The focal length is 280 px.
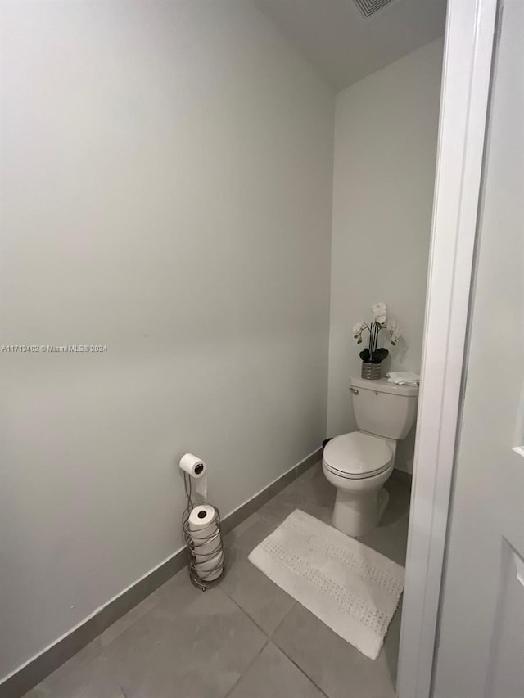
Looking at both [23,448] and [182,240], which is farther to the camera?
[182,240]

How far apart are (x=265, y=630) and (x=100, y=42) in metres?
2.10

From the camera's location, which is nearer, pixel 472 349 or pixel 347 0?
pixel 472 349

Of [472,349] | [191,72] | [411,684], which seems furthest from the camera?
[191,72]

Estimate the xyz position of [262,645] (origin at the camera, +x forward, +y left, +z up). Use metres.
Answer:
(1.01, 0.00, -1.08)

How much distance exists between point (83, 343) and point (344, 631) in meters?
1.41

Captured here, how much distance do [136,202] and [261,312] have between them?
76 cm

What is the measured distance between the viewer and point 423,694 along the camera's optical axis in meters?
0.78

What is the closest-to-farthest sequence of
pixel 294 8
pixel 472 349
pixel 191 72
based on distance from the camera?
pixel 472 349 < pixel 191 72 < pixel 294 8

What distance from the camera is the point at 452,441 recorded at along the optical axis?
26.1 inches

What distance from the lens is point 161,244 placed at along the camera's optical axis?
3.55 ft

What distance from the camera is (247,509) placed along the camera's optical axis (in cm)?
159

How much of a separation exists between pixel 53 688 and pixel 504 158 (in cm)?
190

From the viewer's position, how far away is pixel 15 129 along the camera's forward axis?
756 millimetres

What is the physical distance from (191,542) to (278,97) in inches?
86.6

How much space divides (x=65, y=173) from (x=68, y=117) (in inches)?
6.4

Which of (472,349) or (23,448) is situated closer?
(472,349)

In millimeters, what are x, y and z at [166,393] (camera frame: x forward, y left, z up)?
(1165, 399, -185)

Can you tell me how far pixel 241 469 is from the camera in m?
1.54

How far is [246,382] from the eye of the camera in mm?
1495

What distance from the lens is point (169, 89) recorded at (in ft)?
3.40

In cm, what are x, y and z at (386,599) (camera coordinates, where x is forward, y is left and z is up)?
(115, -52, -103)

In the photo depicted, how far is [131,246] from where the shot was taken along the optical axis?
100 cm
